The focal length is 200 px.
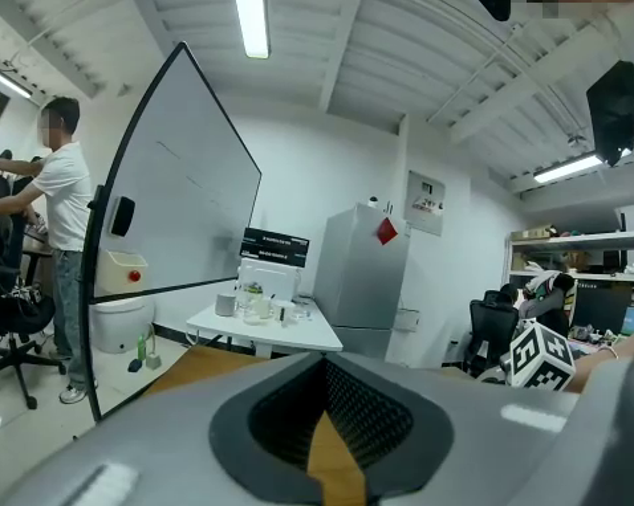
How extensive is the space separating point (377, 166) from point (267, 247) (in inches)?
62.87

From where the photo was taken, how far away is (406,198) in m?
1.840

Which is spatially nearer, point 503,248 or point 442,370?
point 442,370

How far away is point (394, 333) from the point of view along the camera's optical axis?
69.65 inches

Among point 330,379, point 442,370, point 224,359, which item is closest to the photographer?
point 330,379

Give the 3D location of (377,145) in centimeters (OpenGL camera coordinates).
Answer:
(67.0, 121.1, -203.7)

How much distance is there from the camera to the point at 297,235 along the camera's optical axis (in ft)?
6.159

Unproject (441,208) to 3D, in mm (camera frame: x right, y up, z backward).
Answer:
(1309, 476, -1900)

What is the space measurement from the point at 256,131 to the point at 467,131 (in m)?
2.304

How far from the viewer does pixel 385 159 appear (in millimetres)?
2037

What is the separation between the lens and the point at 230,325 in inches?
28.73

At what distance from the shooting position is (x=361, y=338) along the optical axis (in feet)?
4.368

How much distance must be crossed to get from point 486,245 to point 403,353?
176.0cm

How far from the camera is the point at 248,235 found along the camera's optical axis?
106.2 cm

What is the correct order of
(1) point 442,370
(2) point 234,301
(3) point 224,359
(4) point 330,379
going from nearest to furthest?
(4) point 330,379 → (3) point 224,359 → (1) point 442,370 → (2) point 234,301

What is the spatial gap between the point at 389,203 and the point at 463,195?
1036mm

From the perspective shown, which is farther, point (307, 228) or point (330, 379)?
point (307, 228)

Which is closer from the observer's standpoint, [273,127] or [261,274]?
[261,274]

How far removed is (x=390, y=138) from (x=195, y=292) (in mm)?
2688

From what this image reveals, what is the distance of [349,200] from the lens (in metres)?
1.952

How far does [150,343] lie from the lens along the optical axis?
1.485 meters

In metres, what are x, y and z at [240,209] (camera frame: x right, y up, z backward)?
(-0.548, 0.313, -1.378)

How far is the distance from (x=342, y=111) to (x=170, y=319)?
298.5 centimetres
